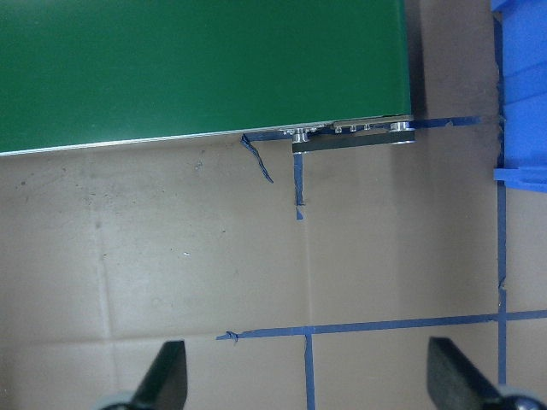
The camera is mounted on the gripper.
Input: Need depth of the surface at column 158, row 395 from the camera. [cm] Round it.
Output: 11 centimeters
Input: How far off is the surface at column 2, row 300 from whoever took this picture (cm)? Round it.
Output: 49 centimeters
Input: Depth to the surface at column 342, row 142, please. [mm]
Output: 409 millimeters
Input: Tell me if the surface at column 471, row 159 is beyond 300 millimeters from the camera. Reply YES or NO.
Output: YES
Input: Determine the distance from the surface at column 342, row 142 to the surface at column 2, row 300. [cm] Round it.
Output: 45 centimeters
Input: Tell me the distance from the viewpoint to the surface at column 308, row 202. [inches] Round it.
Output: 19 inches
